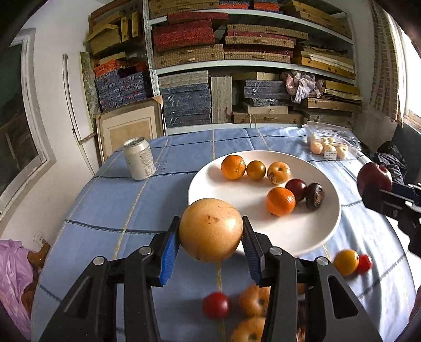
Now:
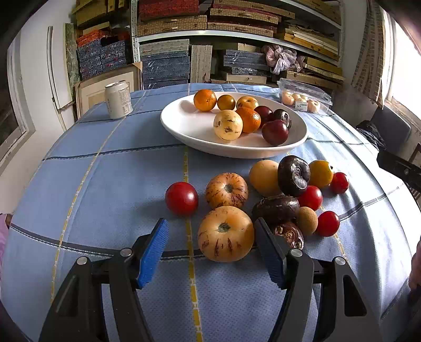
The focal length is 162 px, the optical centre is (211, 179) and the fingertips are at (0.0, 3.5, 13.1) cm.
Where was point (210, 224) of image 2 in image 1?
[242, 334]
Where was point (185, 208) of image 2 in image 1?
[219, 314]
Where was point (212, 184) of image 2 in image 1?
[245, 299]
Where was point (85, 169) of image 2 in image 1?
[113, 248]
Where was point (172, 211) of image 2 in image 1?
[207, 315]
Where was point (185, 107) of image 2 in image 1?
[213, 174]
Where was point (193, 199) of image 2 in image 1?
[227, 306]
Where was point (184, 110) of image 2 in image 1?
[212, 179]
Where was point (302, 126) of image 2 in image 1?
[335, 198]
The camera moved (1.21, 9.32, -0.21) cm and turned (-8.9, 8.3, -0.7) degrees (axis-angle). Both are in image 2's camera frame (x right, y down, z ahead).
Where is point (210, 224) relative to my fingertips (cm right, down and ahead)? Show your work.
Match in image 1: (242, 334)
Lens distortion: too large to triangulate
Depth by eye ≈ 12.1 cm
Right of the camera ≈ 0.0 cm
Down from the camera ≈ 3.5 cm
Offset = (right, down, depth) − fingertips = (0.0, 3.5, 12.1) − (0.0, 3.5, 13.1) = (0.0, 0.0, -1.0) cm
Would closing now pinch that exact spot? yes
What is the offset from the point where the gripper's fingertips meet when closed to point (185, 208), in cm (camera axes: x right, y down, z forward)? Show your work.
Match in image 1: (219, 314)
Lens distortion: too large to triangulate
Depth by eye ≈ 14.3 cm
Right of the camera = (x − centre x) × depth ÷ focal length = (185 − 211) × 14.3 ÷ 162 = -2.3 cm
Down from the camera = (y − centre y) × depth ÷ focal length = (208 − 179) × 14.3 ÷ 162 = 2.6 cm
Offset = (right, down, depth) − fingertips = (-2.3, 2.6, 14.3) − (0.0, 3.5, 13.1) = (-2.3, -0.9, 1.2) cm
Would closing now pinch that exact spot? maybe
